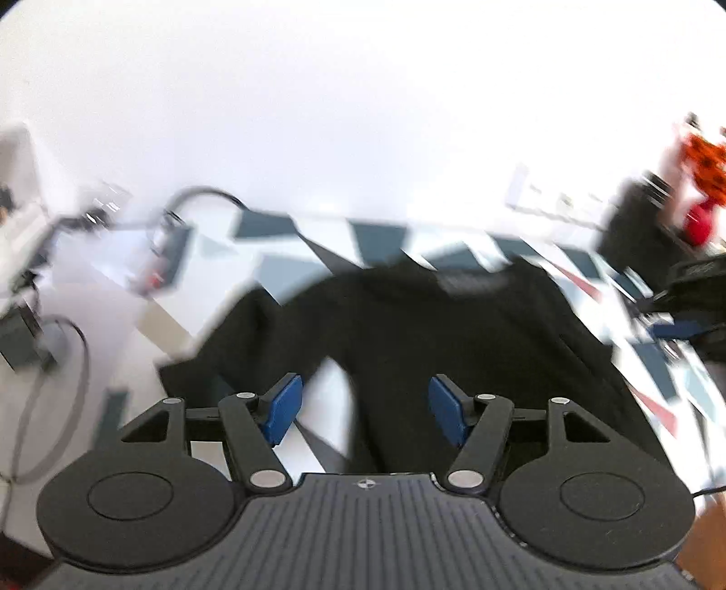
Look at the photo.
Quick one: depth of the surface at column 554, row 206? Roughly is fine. roughly 58 centimetres
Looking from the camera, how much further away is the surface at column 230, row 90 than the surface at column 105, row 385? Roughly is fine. roughly 14 centimetres
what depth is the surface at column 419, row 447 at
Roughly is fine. roughly 28 centimetres
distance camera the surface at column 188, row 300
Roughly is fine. roughly 38 centimetres
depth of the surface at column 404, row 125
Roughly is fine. roughly 47 centimetres
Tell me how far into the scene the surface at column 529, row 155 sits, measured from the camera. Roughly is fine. roughly 51 centimetres
